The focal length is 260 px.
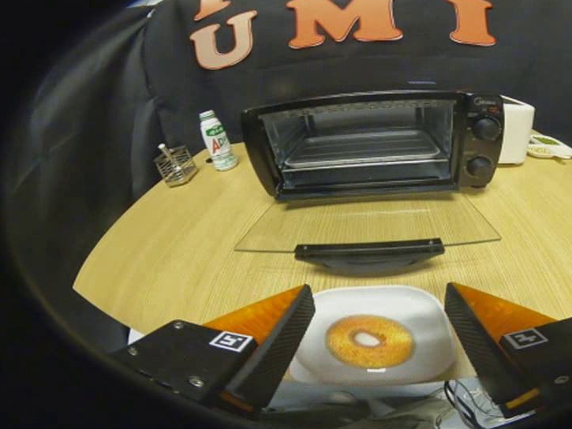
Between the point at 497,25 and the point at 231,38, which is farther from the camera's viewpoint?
the point at 231,38

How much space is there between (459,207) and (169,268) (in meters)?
0.466

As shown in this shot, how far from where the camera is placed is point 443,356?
0.152 meters

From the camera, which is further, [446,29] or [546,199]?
[446,29]

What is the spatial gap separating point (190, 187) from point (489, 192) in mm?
700

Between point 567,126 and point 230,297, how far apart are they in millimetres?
1291

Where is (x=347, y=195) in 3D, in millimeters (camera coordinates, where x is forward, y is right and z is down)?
(388, 94, -33)

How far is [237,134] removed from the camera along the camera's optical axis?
112.4 centimetres

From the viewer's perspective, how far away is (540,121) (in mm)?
560

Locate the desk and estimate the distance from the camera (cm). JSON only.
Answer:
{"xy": [562, 238], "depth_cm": 18.4}

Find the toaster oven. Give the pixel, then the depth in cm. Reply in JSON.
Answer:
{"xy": [373, 142], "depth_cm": 43.4}

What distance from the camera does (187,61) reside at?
3.008ft

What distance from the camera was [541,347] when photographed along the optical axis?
41 mm

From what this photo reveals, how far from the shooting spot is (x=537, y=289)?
0.510ft

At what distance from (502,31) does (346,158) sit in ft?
2.707

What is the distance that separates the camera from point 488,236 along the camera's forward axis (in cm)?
24.7

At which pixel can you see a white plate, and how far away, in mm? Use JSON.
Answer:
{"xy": [420, 309], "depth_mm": 199}

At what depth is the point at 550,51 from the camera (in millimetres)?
338

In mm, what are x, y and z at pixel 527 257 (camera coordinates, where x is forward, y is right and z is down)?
(194, 265, 65)

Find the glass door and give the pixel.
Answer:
[368,222]

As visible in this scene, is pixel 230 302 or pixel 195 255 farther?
pixel 195 255
